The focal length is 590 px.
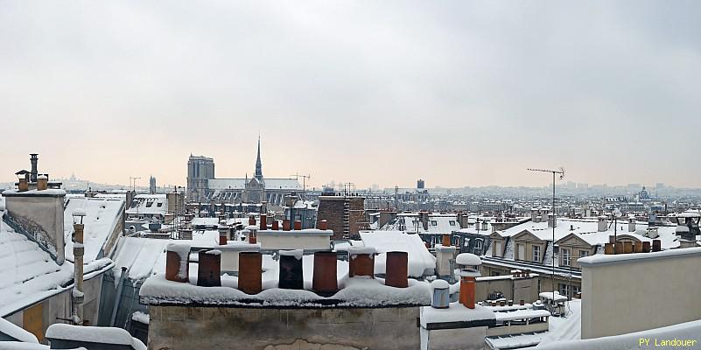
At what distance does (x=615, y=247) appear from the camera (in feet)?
33.2

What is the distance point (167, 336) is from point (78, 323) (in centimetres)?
768

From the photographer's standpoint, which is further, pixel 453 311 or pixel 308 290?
pixel 453 311

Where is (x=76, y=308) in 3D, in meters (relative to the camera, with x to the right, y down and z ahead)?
(-5.51, 2.68, 11.81)

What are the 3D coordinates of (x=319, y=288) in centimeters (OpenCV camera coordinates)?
(-24, 89, 464)

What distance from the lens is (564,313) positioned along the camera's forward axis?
18688 mm

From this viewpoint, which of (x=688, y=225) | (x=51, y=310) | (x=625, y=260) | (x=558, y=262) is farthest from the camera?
(x=558, y=262)

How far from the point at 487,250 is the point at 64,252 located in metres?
34.7

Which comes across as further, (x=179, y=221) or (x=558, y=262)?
(x=179, y=221)

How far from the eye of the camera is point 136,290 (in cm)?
1430

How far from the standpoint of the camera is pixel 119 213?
16.6 m

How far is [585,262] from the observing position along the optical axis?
753 cm

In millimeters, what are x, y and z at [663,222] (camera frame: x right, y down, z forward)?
(23440, 3568, 43938)

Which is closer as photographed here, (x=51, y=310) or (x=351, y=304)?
(x=351, y=304)

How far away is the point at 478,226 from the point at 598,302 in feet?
141

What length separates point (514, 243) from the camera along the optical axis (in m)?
40.8

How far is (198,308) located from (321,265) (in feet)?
3.30

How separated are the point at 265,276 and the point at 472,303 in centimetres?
212

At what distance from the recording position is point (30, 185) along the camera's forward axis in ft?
43.7

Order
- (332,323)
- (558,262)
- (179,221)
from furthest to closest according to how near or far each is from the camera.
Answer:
(179,221) > (558,262) > (332,323)

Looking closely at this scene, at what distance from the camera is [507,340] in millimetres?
14578

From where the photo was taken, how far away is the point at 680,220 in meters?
15.3

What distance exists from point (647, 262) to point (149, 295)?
21.2 ft
